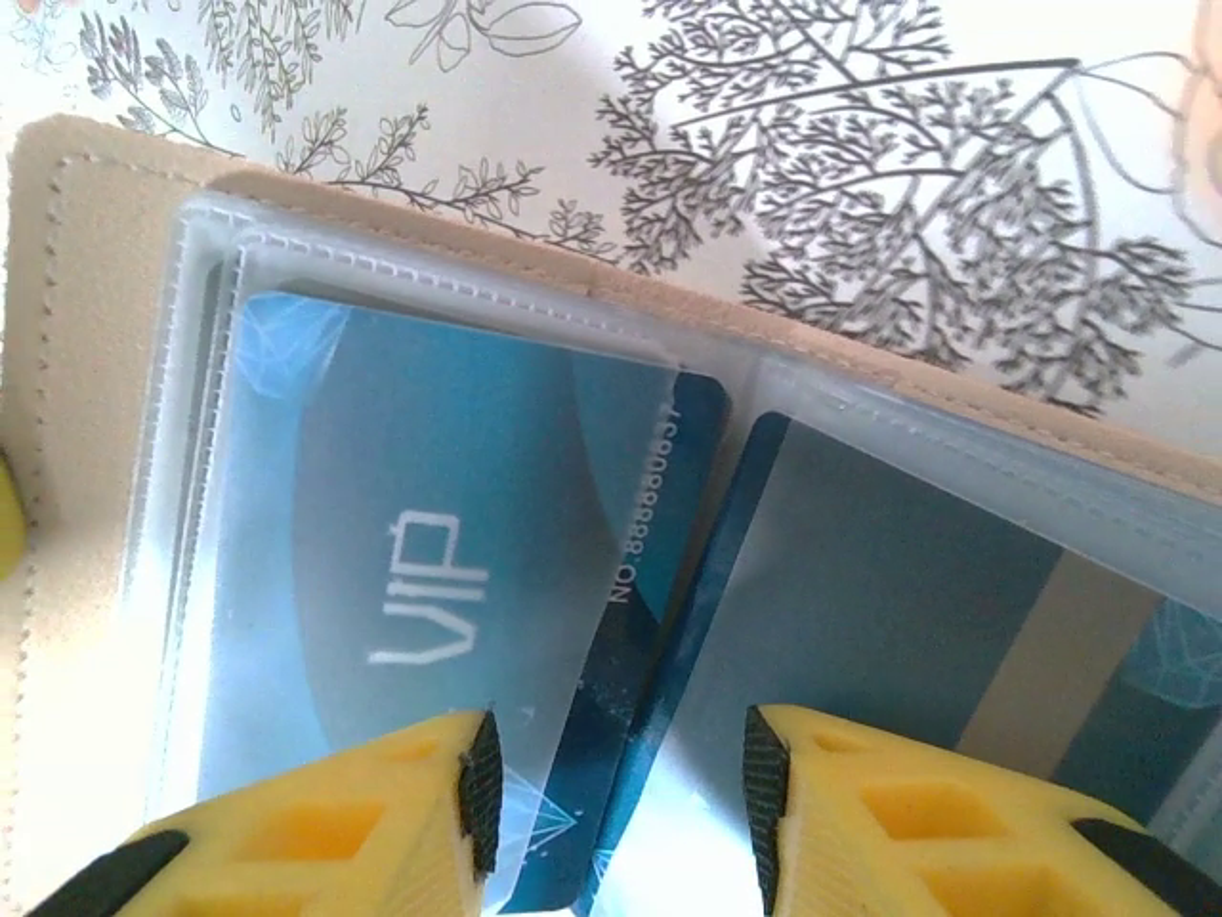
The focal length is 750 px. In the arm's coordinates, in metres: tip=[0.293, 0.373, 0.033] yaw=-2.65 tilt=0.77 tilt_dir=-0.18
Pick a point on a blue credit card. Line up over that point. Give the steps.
Blue credit card: at (426, 497)
Going straight down, the gripper lands at: (672, 718)
Offset right in the image ≈ -0.011 m
Offset up in the image ≈ 0.031 m
Image right, in the arm's axes = (cos(yaw), sin(yaw)) = (cos(-2.65), sin(-2.65)) = (-0.882, -0.472)
Image up, in the arm's axes = (-sin(yaw), cos(yaw)) = (0.472, -0.882)
Move = offset right · image right + offset up · image up = -0.011 · (-0.882, -0.472) + 0.031 · (0.472, -0.882) = (0.024, -0.022) m
New position = tip + move = (0.293, 0.373) + (0.024, -0.022) = (0.317, 0.351) m
Distance to move = √(0.024² + (-0.022)²) = 0.033 m
Lined up before moving (within 0.02 m)? 0.033 ≥ 0.02, so no
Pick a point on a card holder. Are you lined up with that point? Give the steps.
Card holder: at (273, 256)
Going straight down, the gripper lands at: (672, 718)
Offset right in the image ≈ -0.014 m
Offset up in the image ≈ 0.055 m
Image right, in the arm's axes = (cos(yaw), sin(yaw)) = (cos(-2.65), sin(-2.65)) = (-0.882, -0.472)
Image up, in the arm's axes = (-sin(yaw), cos(yaw)) = (0.472, -0.882)
Move = offset right · image right + offset up · image up = -0.014 · (-0.882, -0.472) + 0.055 · (0.472, -0.882) = (0.038, -0.042) m
New position = tip + move = (0.293, 0.373) + (0.038, -0.042) = (0.331, 0.331) m
Distance to move = √(0.038² + (-0.042)²) = 0.057 m
Lined up (within 0.02 m)? 0.057 ≥ 0.02, so no
